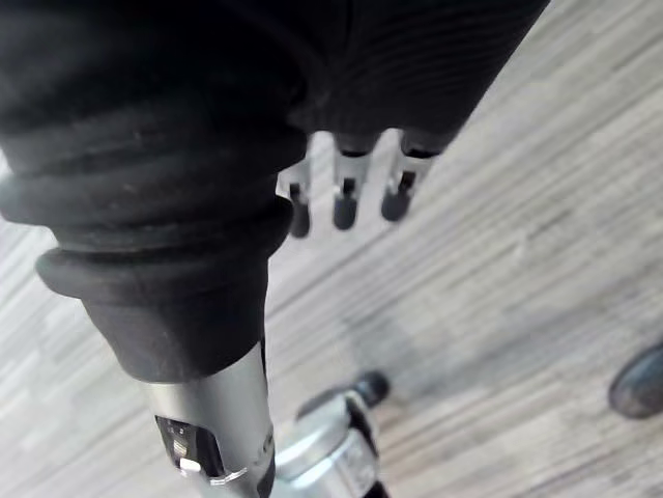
<question>Need depth of the point at (622, 284) from the camera. No need to be exact. Tell me briefly.</question>
<answer>The point at (622, 284) sits 439mm from the camera.</answer>
<question>Which one is farther, camera-wise: the point at (313, 371) or the point at (246, 434)? Use a full sentence.</question>
<answer>Of the pair the point at (313, 371) and the point at (246, 434), the one farther out is the point at (313, 371).</answer>
<question>Now find how far the point at (622, 305) is from the point at (383, 270). No need to be exact. Use a full sentence.</question>
<answer>The Euclidean distance from the point at (383, 270) to the point at (622, 305) measures 336mm.</answer>
<question>Say how far the point at (313, 371) is from the point at (240, 397). No need to be exact. Use a full sentence.</question>
<answer>In the real scene, the point at (313, 371) and the point at (240, 397) are separated by 423mm, point to point.</answer>
<question>Tell me the distance between the camera and the point at (540, 383). No need to be exact. Use a full sentence.</question>
<answer>Relative to the camera, the point at (540, 383) sits at a depth of 463mm.</answer>
<question>Say the depth of the point at (383, 270). No need to be exact. Use a full sentence.</question>
<answer>The image puts the point at (383, 270) at a depth of 524mm.</answer>
<question>Depth of the point at (240, 397) from the viewer? No need to be exact. Use a full sentence.</question>
<answer>The distance between the lens and the point at (240, 397) is 147mm.</answer>
<question>I want to know how far the point at (246, 434) is from the point at (622, 284). No need to be exact. Use a full sentence.</question>
<answer>The point at (246, 434) and the point at (622, 284) sit about 544mm from each other.</answer>
